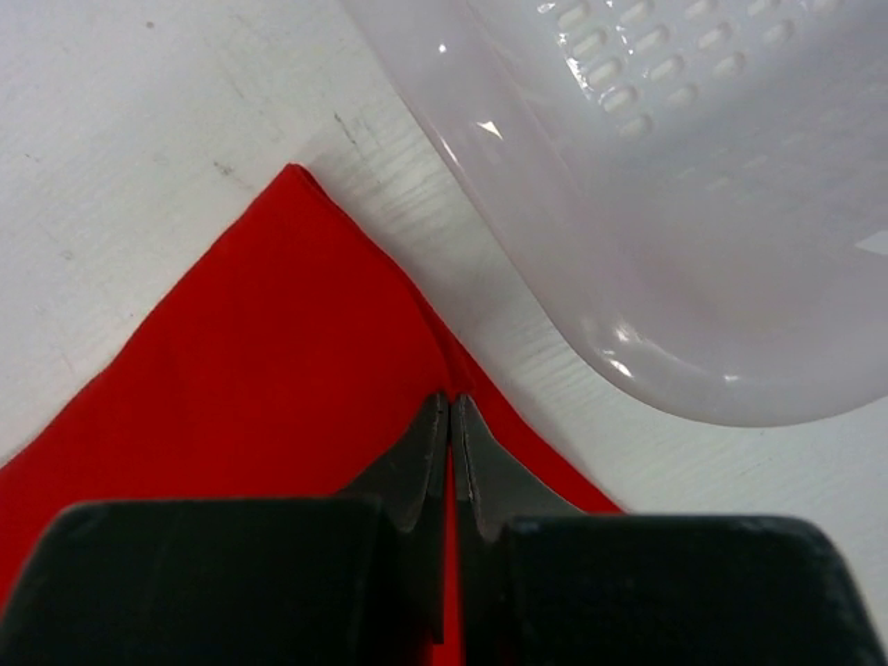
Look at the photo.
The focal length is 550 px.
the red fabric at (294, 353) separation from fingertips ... 6.6 cm
